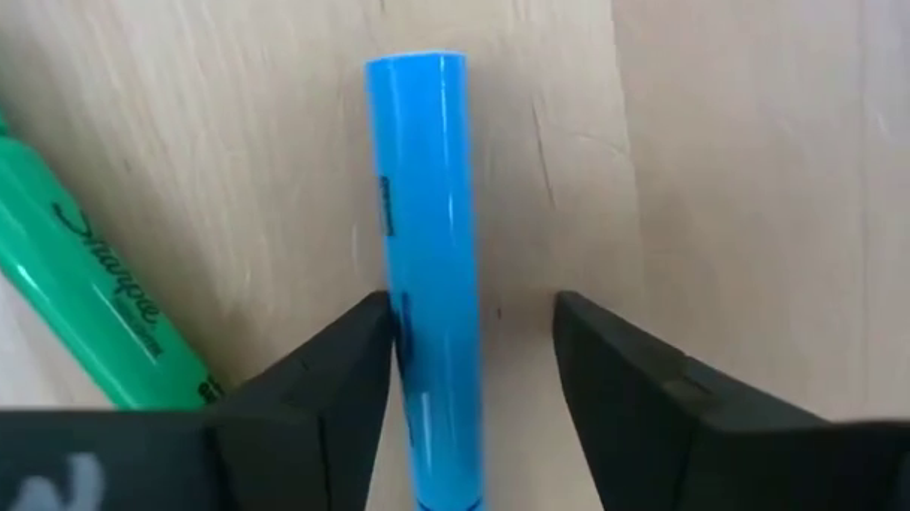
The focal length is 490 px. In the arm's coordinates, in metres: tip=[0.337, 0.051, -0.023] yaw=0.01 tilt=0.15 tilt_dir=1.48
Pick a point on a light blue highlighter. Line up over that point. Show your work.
Light blue highlighter: at (425, 257)
Where the gripper would land: (480, 325)
Gap right in the picture ≈ -0.012 m
Gap up in the picture ≈ 0.022 m
Picture right, in the arm's axes = (cos(yaw), sin(yaw)) = (cos(0.01), sin(0.01)) = (1.000, 0.010)
Picture up, in the arm's axes = (-sin(yaw), cos(yaw)) = (-0.010, 1.000)
Move = gap right * picture right + gap up * picture up = -0.012 * (1.000, 0.010) + 0.022 * (-0.010, 1.000) = (-0.012, 0.022) m
Goal = tip + move = (0.337, 0.051) + (-0.012, 0.022) = (0.325, 0.073) m
Distance to move = sqrt((-0.012)^2 + 0.022^2) = 0.025 m
Lined up already (within 0.02 m)? 0.025 >= 0.02, so no
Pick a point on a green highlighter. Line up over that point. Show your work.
Green highlighter: at (57, 257)
Where the gripper would land: (480, 325)
Gap right in the picture ≈ -0.072 m
Gap up in the picture ≈ 0.022 m
Picture right, in the arm's axes = (cos(yaw), sin(yaw)) = (cos(0.01), sin(0.01)) = (1.000, 0.010)
Picture up, in the arm's axes = (-sin(yaw), cos(yaw)) = (-0.010, 1.000)
Move = gap right * picture right + gap up * picture up = -0.072 * (1.000, 0.010) + 0.022 * (-0.010, 1.000) = (-0.072, 0.021) m
Goal = tip + move = (0.337, 0.051) + (-0.072, 0.021) = (0.265, 0.072) m
Distance to move = sqrt((-0.072)^2 + 0.021^2) = 0.075 m
Lined up already (within 0.02 m)? 0.075 >= 0.02, so no
